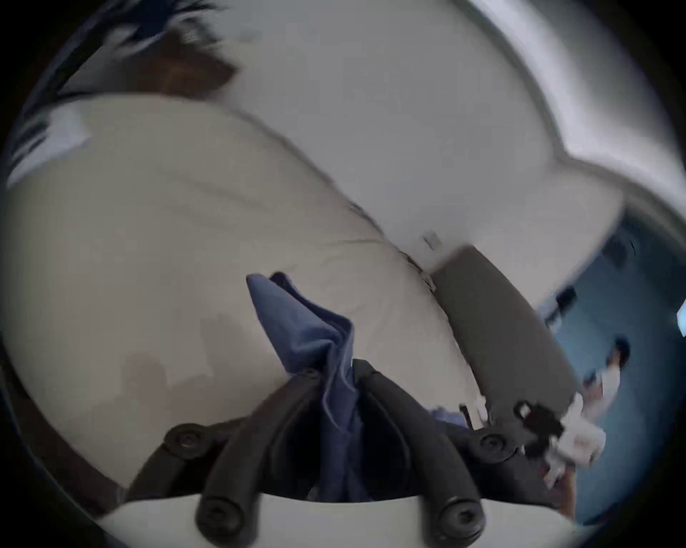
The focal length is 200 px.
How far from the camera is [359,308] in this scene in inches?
19.00

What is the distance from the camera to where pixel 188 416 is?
0.386 feet

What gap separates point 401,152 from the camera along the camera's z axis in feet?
3.808

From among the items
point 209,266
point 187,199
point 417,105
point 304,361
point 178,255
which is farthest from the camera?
point 417,105

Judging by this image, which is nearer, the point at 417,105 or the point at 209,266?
the point at 209,266

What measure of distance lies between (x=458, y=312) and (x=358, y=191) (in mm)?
1071

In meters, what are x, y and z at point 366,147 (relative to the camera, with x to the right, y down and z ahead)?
(0.147, -0.831, 1.156)

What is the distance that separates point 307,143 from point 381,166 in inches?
20.00

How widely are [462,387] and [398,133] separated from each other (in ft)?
4.735

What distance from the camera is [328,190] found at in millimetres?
1127

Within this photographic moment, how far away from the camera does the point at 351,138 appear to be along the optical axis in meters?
1.122

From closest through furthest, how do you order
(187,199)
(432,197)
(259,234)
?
(187,199)
(259,234)
(432,197)

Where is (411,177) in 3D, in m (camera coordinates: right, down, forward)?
(0.470, -0.673, 1.256)

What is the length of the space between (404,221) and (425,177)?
0.365 metres

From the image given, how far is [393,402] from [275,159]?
970mm

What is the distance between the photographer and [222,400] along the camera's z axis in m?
0.154

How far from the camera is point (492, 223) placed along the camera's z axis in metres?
1.402

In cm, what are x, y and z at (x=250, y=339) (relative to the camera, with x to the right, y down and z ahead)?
(-11.6, 8.1, 22.9)

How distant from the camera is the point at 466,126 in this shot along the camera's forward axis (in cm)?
99.8

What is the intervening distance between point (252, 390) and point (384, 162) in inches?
55.08

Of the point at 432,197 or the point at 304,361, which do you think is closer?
the point at 304,361

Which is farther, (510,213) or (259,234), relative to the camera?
(510,213)

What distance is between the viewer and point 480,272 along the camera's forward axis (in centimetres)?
123.3
